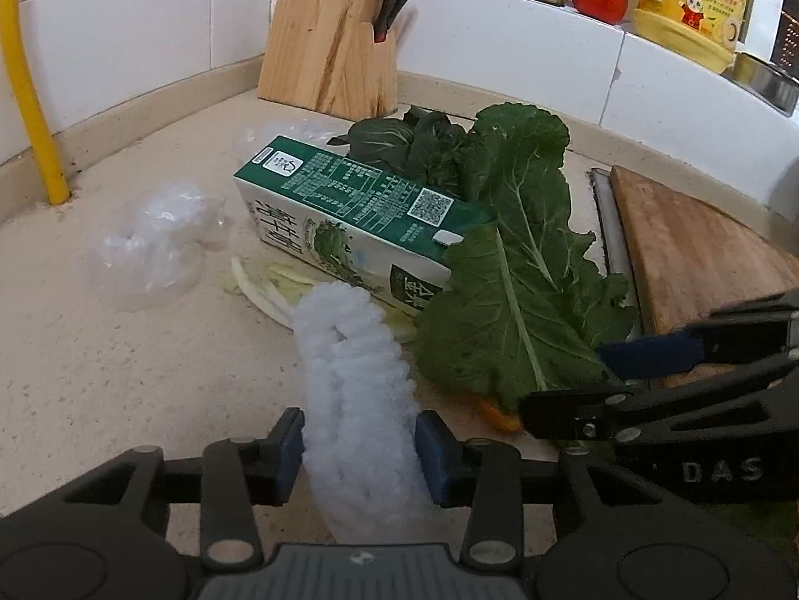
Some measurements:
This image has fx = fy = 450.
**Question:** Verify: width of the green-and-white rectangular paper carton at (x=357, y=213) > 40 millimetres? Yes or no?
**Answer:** Yes.

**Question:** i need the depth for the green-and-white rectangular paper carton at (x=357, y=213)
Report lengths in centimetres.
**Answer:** I'd estimate 20.3 centimetres.

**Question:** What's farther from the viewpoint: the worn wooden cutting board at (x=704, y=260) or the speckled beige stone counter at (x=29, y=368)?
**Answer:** The worn wooden cutting board, it's more distant.

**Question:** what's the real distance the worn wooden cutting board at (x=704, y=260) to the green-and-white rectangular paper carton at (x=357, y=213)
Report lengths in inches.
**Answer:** About 11.2 inches.

